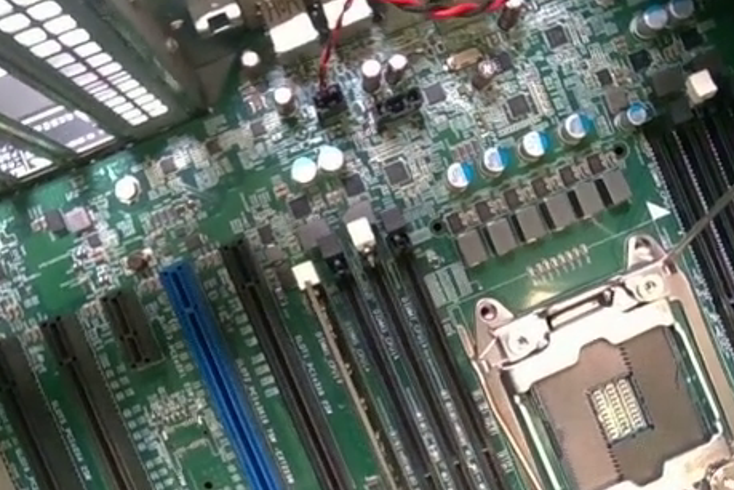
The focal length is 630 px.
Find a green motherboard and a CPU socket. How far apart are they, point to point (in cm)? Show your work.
Green motherboard: pixel (37, 257), depth ~ 20.4 cm
CPU socket: pixel (618, 405), depth ~ 21.1 cm
Gap across the image ~ 19.8 cm
Depth gap = 21.1 - 20.4 = 0.7 cm
Straight-line distance = sqrt(gap across the image**2 + depth gap**2) = sqrt(19.8**2 + 0.7**2) = 19.8 cm
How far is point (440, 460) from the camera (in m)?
0.21
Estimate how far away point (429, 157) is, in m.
0.21
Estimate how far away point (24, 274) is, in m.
0.20
